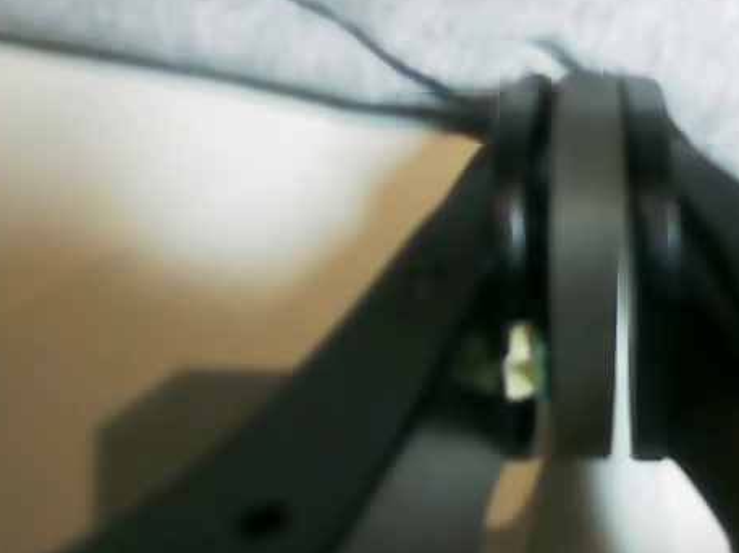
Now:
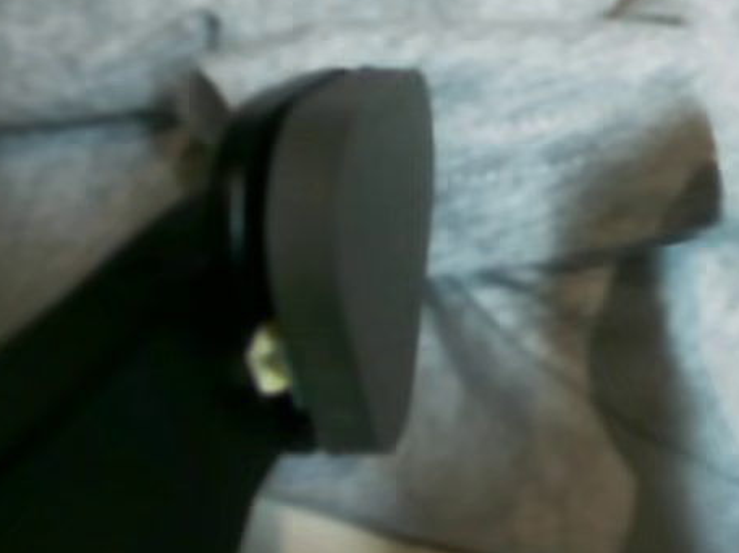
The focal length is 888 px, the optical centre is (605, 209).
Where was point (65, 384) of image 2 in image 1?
on the gripper
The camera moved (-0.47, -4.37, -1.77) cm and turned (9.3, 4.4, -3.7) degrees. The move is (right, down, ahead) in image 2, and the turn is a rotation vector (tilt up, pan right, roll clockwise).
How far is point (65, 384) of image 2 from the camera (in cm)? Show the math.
Match in image 1: it moves with the camera, so can't triangulate
Estimated depth ≈ 6.5 cm
